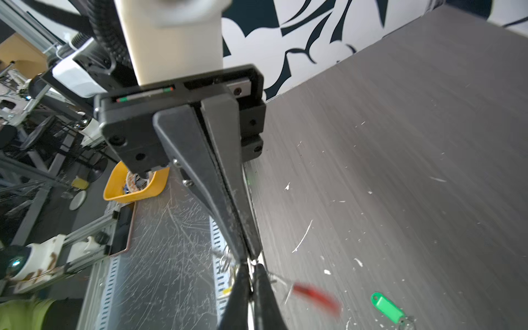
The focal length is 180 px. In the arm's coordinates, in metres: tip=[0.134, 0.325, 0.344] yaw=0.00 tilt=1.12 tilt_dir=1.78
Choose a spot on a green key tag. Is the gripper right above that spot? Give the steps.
Green key tag: at (384, 305)
Going straight down, the gripper lands at: (321, 293)
Error right in the picture ≈ 0.096 m
Error up in the picture ≈ -0.018 m
Picture right, in the arm's axes = (cos(yaw), sin(yaw)) = (cos(0.00), sin(0.00)) = (1.000, 0.000)
Picture up, in the arm's axes = (-sin(yaw), cos(yaw)) = (0.000, 1.000)
Move = error right × picture right + error up × picture up = 0.096 × (1.000, 0.000) + (-0.018) × (0.000, 1.000) = (0.096, -0.018) m
Target = tip + move = (0.134, 0.325) + (0.096, -0.018) = (0.230, 0.307) m
Distance to move = √(0.096² + (-0.018)²) = 0.098 m
Lined up (within 0.02 m)? 0.098 ≥ 0.02, so no
